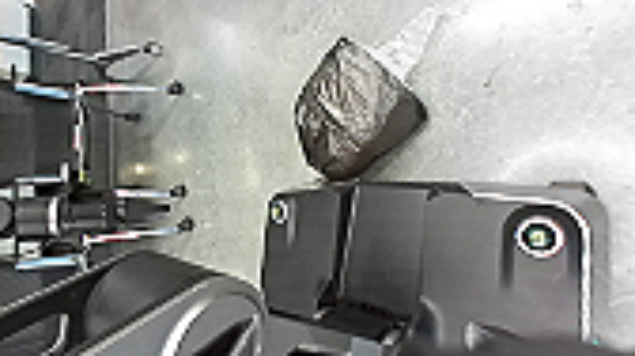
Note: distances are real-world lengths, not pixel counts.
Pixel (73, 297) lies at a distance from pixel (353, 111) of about 64.2cm.
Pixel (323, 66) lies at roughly 85.7cm from the camera.
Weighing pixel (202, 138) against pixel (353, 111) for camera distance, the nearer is pixel (353, 111).
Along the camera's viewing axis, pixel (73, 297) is 31.8cm out.
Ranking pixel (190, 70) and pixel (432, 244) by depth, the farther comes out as pixel (190, 70).
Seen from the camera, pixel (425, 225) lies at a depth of 60.7cm.
